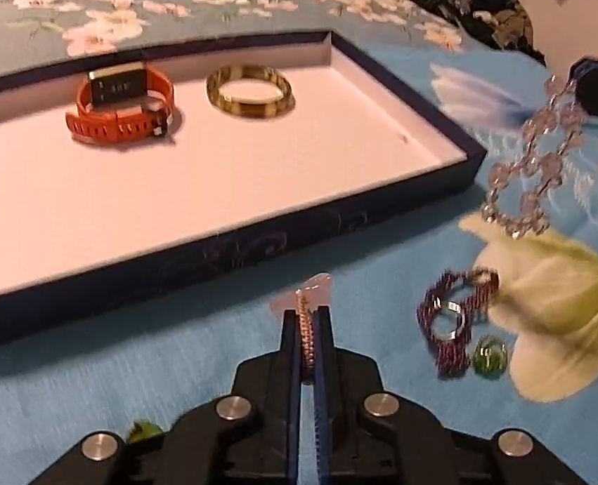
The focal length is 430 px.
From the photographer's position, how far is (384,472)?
0.068 metres

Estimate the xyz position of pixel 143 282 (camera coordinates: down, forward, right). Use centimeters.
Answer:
(1.7, 16.8, -6.3)

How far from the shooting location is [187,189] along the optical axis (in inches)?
8.94

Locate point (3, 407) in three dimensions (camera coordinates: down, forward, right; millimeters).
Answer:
(66, 131, -114)

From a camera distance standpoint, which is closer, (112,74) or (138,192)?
(138,192)

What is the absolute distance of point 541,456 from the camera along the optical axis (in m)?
0.062

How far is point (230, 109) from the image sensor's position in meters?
0.277

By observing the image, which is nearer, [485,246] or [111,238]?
[111,238]

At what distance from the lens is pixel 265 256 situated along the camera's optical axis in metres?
0.200

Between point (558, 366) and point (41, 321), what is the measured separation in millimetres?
240

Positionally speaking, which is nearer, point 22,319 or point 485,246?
point 22,319

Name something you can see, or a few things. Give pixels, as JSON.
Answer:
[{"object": "pink ring", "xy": [307, 328]}]

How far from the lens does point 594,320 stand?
209 mm

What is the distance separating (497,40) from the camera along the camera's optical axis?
4.478 feet

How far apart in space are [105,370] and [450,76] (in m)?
0.396

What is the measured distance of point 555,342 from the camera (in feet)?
0.643

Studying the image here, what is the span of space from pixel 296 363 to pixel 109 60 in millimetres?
261

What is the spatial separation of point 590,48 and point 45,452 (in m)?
1.808
